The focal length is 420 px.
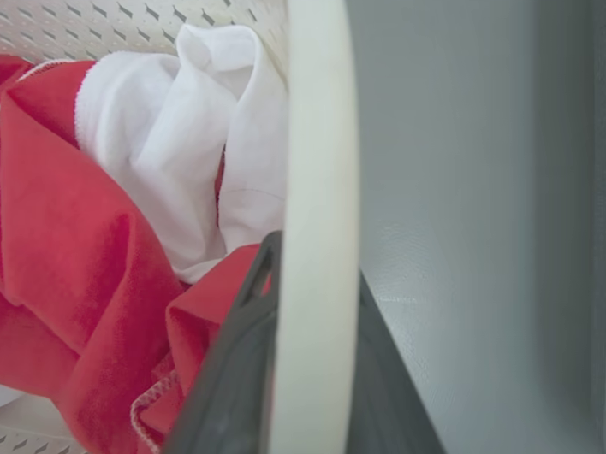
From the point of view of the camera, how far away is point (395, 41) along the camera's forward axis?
25.8cm

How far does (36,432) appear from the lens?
0.674 ft

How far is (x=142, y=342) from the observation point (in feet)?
0.46

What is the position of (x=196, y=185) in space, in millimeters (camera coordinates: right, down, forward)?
(-40, -16, 157)

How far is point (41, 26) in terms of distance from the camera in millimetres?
174

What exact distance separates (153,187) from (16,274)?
52 millimetres

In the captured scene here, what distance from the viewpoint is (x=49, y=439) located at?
0.20 m

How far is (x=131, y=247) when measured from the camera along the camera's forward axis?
133 millimetres

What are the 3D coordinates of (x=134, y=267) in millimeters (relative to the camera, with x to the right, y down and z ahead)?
(-53, 13, 133)

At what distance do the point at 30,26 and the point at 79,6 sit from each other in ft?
0.10

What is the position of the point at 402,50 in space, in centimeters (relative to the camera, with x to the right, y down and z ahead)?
(6.2, -11.1, 25.7)

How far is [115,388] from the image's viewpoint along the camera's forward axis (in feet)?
0.45

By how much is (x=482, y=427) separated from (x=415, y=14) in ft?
0.86

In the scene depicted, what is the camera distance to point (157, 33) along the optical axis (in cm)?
17.2

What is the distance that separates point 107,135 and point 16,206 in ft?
0.12

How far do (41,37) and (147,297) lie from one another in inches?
5.06

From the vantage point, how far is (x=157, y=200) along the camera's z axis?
0.15m

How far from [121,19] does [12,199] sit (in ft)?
0.27
